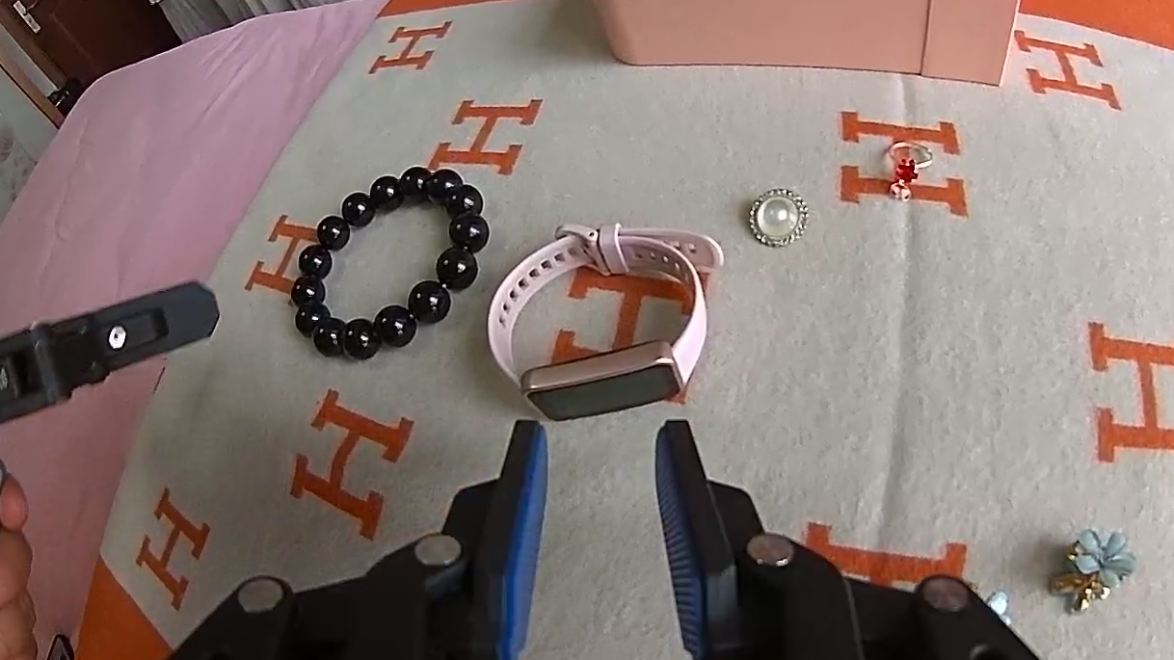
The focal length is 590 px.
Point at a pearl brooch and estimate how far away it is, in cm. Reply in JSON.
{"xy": [779, 216], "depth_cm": 18.5}
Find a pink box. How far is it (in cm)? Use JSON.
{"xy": [801, 7], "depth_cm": 19.7}
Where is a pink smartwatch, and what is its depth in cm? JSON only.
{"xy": [603, 317], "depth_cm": 18.9}
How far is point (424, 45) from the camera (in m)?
0.314
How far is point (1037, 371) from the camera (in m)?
0.137
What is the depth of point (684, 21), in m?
0.220
